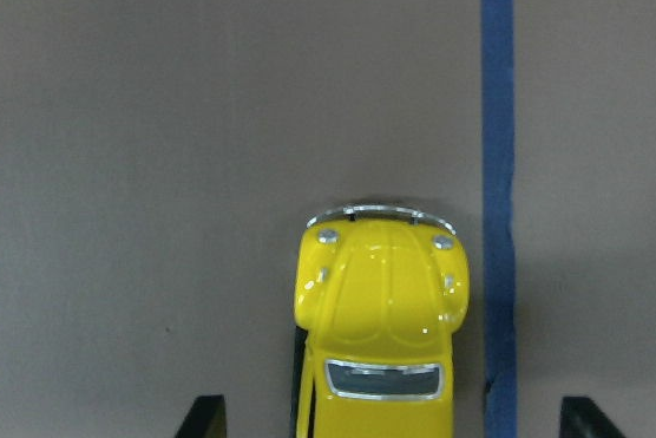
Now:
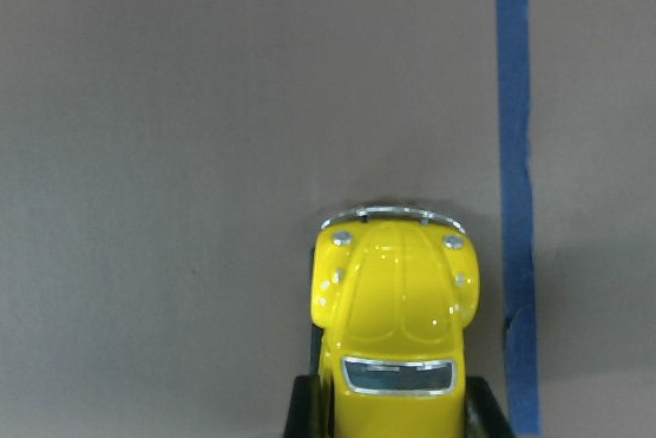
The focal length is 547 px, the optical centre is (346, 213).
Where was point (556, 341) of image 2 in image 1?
[536, 405]
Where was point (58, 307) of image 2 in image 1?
[27, 363]
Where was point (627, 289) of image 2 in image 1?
[608, 354]
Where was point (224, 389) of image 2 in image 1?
out of view
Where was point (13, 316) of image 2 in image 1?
out of view
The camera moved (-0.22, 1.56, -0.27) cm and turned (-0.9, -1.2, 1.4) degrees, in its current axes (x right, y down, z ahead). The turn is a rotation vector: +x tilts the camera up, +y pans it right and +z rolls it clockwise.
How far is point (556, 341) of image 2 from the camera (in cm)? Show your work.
Match in image 1: (536, 405)
Lens distortion: small
Corrected for the turn = (536, 405) rotated by (0.9, 1.2, -1.4) degrees = (552, 392)
Parallax in y = 392 - 341 = 51 px
Pixels from centre = 392 - 213 = 179 px
Depth = (focal length · move down - pixels from centre · move ahead) / parallax = (547 · 1.56 - 179 · (-0.27)) / 51 = (853.32 - (-48.33)) / 51 = 901.65 / 51 = 17.7 cm
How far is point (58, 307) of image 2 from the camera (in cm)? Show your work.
Match in image 1: (27, 363)
Lens distortion: small
Corrected for the turn = (27, 363) rotated by (0.9, 1.2, -1.4) degrees = (47, 360)
Parallax in y = 360 - 307 = 53 px
Pixels from centre = 360 - 213 = 147 px
Depth = (focal length · move down - pixels from centre · move ahead) / parallax = (547 · 1.56 - 147 · (-0.27)) / 53 = (853.32 - (-39.69)) / 53 = 893.01 / 53 = 16.8 cm
